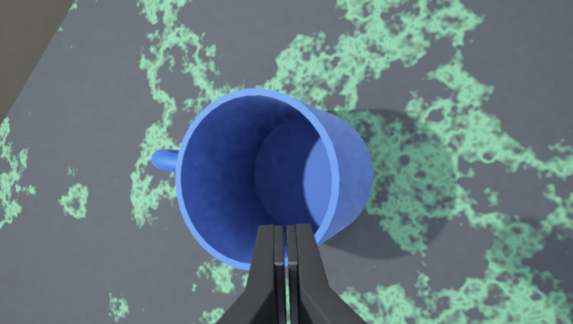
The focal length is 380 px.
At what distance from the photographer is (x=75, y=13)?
0.31 meters

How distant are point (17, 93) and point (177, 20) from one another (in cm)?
54.6

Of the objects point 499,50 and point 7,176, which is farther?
point 7,176

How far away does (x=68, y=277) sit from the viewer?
316mm

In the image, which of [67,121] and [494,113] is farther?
[67,121]

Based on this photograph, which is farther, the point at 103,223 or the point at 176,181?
the point at 103,223

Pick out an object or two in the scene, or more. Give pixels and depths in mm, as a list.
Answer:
- mug [266,172]: 243 mm

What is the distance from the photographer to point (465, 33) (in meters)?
0.20

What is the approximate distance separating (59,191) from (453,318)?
31.0 cm

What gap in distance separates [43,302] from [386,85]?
33.2 centimetres

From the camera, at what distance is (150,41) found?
28.3 cm

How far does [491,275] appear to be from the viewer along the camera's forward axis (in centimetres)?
19.9

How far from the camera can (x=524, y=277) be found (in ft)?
0.63

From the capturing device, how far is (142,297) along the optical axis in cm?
28.6

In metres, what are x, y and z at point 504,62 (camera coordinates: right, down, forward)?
(0.113, -0.052, 0.196)

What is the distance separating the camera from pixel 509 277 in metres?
0.20

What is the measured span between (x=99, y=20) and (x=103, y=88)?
54 millimetres

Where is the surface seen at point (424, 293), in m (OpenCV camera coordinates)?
(0.077, 0.073, 0.211)
